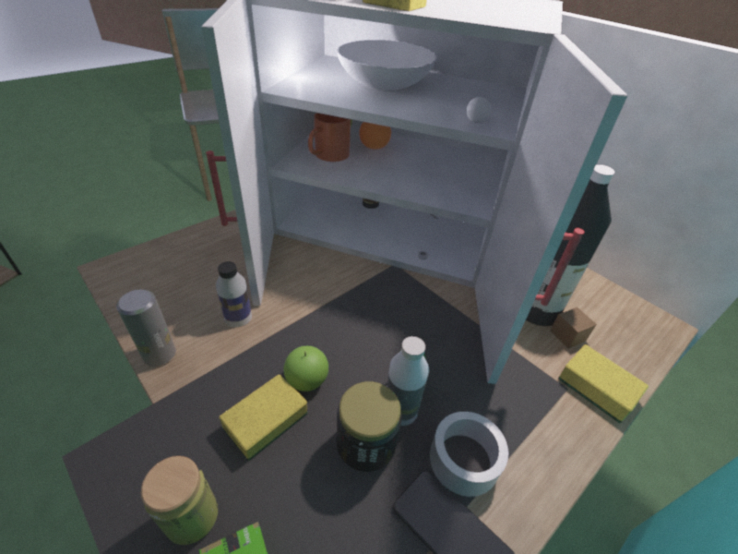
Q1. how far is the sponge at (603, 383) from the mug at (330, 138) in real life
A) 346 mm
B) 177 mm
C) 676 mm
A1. C)

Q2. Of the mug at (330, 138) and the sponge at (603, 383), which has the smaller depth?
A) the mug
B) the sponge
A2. B)

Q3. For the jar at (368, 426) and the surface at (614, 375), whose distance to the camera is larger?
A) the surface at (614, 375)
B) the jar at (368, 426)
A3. A)

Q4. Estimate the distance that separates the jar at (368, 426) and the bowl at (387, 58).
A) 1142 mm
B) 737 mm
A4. B)

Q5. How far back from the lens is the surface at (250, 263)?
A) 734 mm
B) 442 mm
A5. A)

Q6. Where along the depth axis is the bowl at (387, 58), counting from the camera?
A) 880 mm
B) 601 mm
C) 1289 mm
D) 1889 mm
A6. A)

